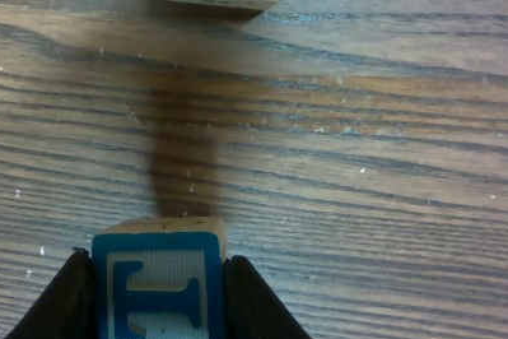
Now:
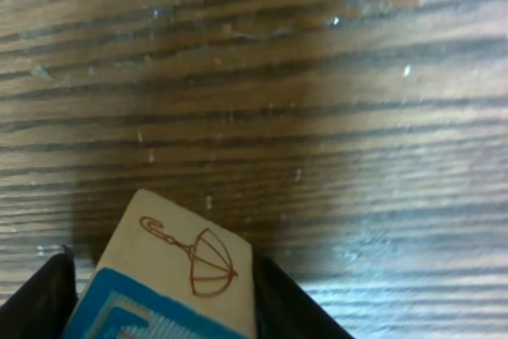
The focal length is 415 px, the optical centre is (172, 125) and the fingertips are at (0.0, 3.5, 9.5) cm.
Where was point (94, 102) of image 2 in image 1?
[164, 144]
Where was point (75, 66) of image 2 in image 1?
[159, 118]
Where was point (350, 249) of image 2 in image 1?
[305, 275]
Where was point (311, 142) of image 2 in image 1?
[297, 200]
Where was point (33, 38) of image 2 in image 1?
[135, 94]
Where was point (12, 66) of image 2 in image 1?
[114, 107]
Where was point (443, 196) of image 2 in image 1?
[369, 252]
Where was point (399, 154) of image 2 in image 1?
[347, 220]
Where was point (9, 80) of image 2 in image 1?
[108, 116]
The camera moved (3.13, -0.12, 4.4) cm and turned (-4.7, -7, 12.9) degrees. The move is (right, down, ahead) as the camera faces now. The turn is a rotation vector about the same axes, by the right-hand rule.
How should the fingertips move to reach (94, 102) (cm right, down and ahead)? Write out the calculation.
In image 1: (164, 144)
Lens distortion: small
With the camera's turn undone = (164, 144) rotated by (4.7, 7, -12.9) degrees = (215, 106)
Parallax in x = 215 − 94 = 121 px
Pixels from centre = 215 − 172 = 43 px
Depth = (focal length × move right − pixels from centre × move ahead) ÷ parallax = (415 × 3.13 − 43 × 4.4) ÷ 121 = (1298.95 − 189.2) ÷ 121 = 1109.75 ÷ 121 = 9.2 cm
Right of the camera = (x − centre x) × depth ÷ focal length = (94 − 172) × 9.2 ÷ 415 = -1.7 cm
Down from the camera = (y − centre y) × depth ÷ focal length = (102 − 125) × 9.2 ÷ 415 = -0.5 cm
From the fingertips = (right, down, depth) − fingertips = (-1.7, -0.5, 9.2) − (0.0, 3.5, 9.5) = (-1.7, -4.0, -0.3) cm
Between the fingers? no
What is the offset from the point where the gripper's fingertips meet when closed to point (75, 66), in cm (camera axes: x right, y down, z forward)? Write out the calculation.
In image 1: (159, 118)
Lens distortion: small
With the camera's turn undone = (159, 118) rotated by (4.7, 7, -12.9) degrees = (204, 81)
Parallax in x = 204 − 75 = 129 px
Pixels from centre = 204 − 172 = 32 px
Depth = (focal length × move right − pixels from centre × move ahead) ÷ parallax = (415 × 3.13 − 32 × 4.4) ÷ 129 = (1298.95 − 140.8) ÷ 129 = 1158.15 ÷ 129 = 9.0 cm
Right of the camera = (x − centre x) × depth ÷ focal length = (75 − 172) × 9.0 ÷ 415 = -2.1 cm
Down from the camera = (y − centre y) × depth ÷ focal length = (66 − 125) × 9.0 ÷ 415 = -1.3 cm
From the fingertips = (right, down, depth) − fingertips = (-2.1, -1.3, 9.0) − (0.0, 3.5, 9.5) = (-2.1, -4.8, -0.5) cm
Between the fingers? no
